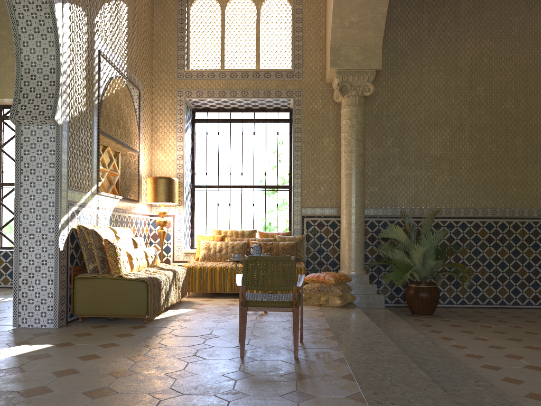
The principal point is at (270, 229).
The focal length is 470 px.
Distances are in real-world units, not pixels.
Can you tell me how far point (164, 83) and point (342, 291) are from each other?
7112 millimetres

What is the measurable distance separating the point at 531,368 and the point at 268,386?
416 centimetres

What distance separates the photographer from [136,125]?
10.9 meters

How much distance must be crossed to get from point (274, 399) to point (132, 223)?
7.43 metres

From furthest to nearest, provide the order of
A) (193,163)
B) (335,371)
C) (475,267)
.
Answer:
(193,163), (475,267), (335,371)

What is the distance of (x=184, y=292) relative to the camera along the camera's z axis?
992cm

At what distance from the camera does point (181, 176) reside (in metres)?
12.1

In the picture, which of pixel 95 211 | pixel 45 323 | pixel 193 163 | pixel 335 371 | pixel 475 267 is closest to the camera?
pixel 335 371

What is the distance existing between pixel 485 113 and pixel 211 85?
23.2 ft

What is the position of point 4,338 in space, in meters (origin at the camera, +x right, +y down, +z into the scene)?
(-3.68, 1.50, 6.46)

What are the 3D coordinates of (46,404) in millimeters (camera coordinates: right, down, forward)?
(-1904, 1489, 3970)

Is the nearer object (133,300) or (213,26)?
(133,300)

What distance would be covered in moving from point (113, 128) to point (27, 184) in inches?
106

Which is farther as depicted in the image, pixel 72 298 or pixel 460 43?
pixel 460 43

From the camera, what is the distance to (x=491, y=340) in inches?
323

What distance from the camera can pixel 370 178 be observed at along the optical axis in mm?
11974

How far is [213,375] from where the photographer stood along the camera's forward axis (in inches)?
190

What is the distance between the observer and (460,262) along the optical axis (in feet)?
39.0

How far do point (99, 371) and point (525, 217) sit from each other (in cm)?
1092

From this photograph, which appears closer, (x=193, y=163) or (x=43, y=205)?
(x=43, y=205)

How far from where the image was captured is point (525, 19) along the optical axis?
1192 cm

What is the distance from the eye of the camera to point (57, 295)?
280 inches

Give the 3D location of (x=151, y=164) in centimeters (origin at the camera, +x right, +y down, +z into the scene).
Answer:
(-309, -167, 1213)
